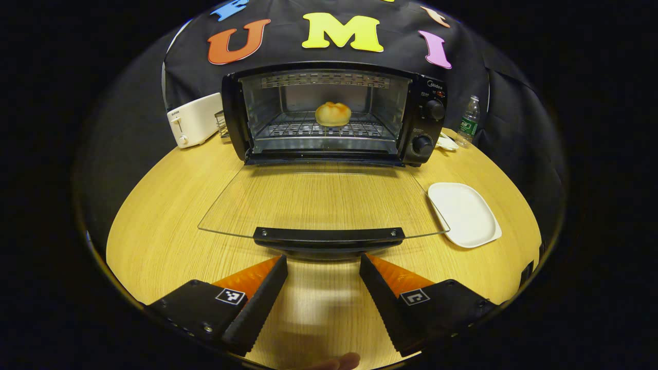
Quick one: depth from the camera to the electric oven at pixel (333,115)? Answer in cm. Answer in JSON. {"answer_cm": 26.5}
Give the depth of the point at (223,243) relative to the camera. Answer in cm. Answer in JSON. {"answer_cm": 16.1}
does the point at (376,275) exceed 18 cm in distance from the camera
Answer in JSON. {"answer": false}
